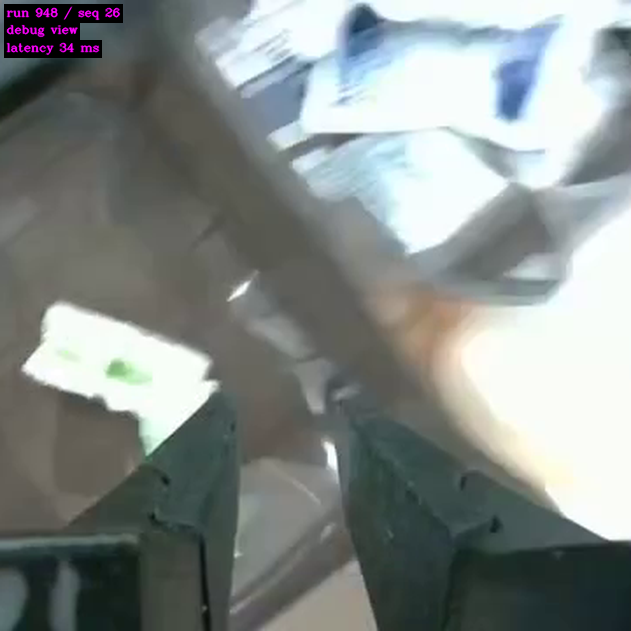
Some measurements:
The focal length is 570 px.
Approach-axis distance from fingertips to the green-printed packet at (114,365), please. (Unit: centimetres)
6.6
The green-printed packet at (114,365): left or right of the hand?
left
